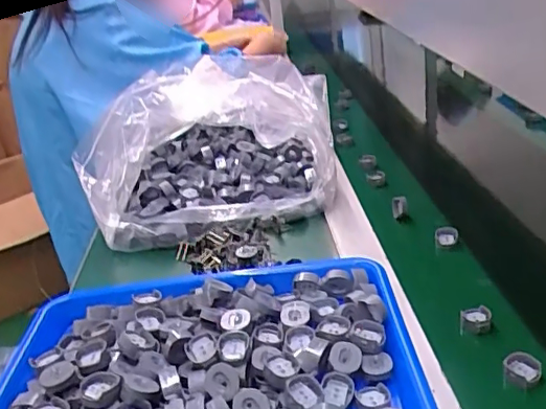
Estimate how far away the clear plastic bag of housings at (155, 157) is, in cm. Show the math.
Edge pixels: (74, 154), (335, 154)
Real size ~ 35.6 cm
Size in pixels = 335 - 74 = 261 px
Focal length ~ 580 px
Depth = focal length * real size / size in pixels = 580 * 35.6 / 261 = 79.1 cm
